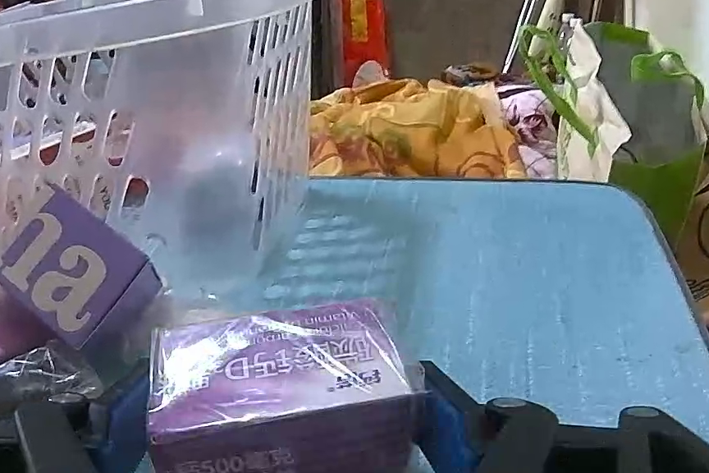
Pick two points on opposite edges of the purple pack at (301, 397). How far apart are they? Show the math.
Actual size ≈ 4.9 cm
Endpoints: (148, 412), (411, 387)
Apparent size = √((411 - 148)² + (412 - 387)²) = 264 px
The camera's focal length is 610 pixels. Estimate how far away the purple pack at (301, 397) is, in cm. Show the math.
Depth = focal length × actual size / apparent size = 610 × 4.9 / 264 = 11.3 cm
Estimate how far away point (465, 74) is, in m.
1.645
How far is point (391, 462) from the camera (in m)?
0.114
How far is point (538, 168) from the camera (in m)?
0.937
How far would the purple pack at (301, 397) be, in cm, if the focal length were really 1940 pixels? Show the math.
Depth = focal length × actual size / apparent size = 1940 × 4.9 / 264 = 36.0 cm
